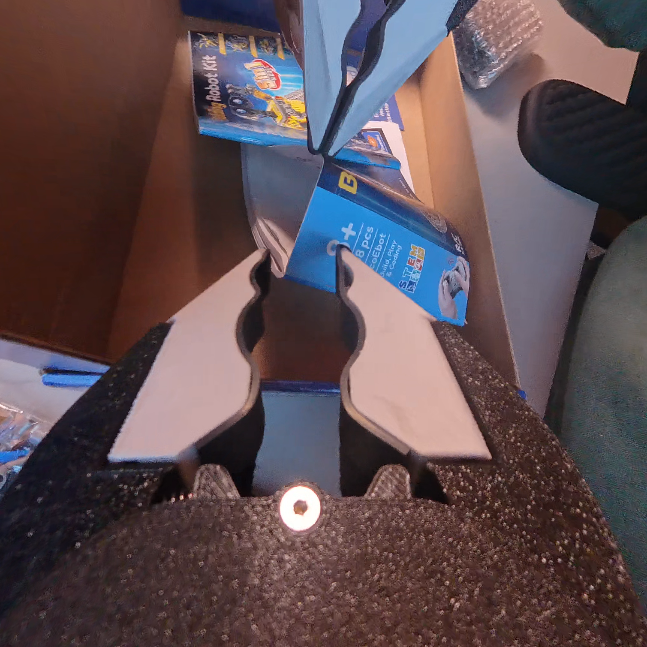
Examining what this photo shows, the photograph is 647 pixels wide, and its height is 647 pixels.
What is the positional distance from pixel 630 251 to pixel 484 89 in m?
0.203

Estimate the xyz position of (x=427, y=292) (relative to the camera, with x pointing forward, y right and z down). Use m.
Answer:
(0.186, 0.055, -0.018)

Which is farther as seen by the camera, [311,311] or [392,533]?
[311,311]

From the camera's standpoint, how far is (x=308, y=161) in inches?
10.00

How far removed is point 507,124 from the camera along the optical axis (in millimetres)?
325

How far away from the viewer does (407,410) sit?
75 millimetres

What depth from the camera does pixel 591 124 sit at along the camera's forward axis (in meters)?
0.322

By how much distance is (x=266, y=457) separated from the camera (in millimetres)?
205

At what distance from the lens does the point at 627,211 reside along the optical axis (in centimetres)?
31.9

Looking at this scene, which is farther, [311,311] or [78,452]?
[311,311]

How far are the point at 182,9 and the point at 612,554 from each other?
39.8 centimetres

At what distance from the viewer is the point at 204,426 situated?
0.069m

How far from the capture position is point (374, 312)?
10.0cm

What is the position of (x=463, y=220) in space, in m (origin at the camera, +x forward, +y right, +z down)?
(0.235, 0.095, -0.072)

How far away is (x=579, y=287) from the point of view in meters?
0.295

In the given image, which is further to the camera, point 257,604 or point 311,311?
point 311,311

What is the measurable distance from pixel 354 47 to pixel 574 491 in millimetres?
361

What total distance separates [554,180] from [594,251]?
77mm

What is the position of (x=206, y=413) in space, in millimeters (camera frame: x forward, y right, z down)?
(72, -24, 18)

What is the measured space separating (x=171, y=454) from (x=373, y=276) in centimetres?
7.9

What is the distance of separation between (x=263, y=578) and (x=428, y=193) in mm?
287
